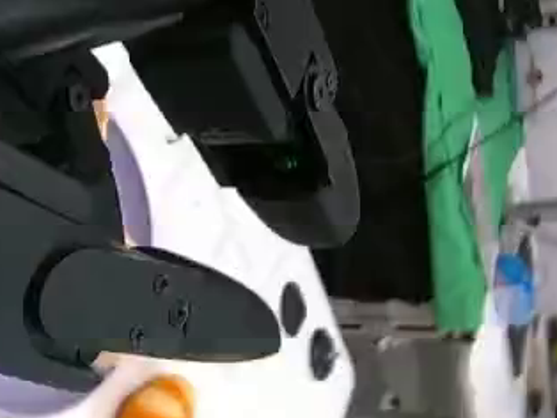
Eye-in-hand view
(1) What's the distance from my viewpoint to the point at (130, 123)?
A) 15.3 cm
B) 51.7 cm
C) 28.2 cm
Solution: B
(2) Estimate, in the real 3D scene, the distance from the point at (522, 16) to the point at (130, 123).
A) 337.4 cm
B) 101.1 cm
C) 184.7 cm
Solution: B
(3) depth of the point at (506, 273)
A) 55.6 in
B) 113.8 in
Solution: A
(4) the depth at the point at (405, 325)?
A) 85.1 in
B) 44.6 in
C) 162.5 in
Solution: B
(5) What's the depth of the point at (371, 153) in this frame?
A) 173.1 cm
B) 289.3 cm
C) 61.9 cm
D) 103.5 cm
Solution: D
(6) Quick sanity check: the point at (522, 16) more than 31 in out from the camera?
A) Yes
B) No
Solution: A
